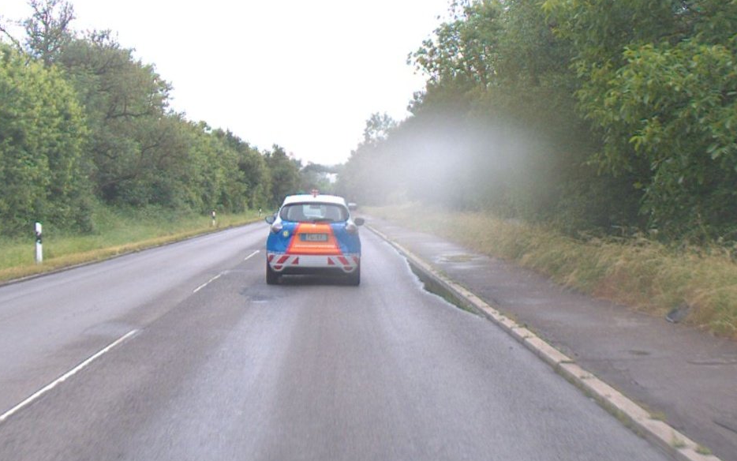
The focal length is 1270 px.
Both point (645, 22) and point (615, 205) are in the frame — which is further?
point (615, 205)

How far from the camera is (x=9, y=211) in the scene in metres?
42.5

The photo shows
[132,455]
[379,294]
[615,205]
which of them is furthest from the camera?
[615,205]

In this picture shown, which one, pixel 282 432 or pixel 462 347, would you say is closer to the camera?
pixel 282 432

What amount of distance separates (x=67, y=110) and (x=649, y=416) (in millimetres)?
41790

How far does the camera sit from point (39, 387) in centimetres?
986

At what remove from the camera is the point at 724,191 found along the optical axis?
16.7m

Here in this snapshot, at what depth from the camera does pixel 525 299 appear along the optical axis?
61.5 ft

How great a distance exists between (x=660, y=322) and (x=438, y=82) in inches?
2508

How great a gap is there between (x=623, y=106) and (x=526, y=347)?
6.78 meters

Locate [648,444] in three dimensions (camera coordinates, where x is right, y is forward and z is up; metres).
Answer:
(1.76, 8.10, -1.29)

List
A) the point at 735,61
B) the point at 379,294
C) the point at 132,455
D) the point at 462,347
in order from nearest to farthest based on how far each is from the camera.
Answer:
the point at 132,455 < the point at 462,347 < the point at 735,61 < the point at 379,294

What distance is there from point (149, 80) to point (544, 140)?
42.5 meters

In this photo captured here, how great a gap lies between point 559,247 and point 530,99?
11.6 ft

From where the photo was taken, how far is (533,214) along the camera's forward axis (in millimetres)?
28289

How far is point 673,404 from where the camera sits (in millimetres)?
9110

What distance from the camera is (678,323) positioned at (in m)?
14.4

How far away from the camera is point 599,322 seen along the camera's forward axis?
15126 mm

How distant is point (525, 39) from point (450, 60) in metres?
42.5

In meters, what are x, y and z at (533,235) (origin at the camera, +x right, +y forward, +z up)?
(3.40, 26.18, -0.09)

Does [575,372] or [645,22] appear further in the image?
[645,22]

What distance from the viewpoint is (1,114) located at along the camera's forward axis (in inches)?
1636

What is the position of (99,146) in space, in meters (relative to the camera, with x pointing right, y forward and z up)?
(-12.81, 60.62, 3.82)
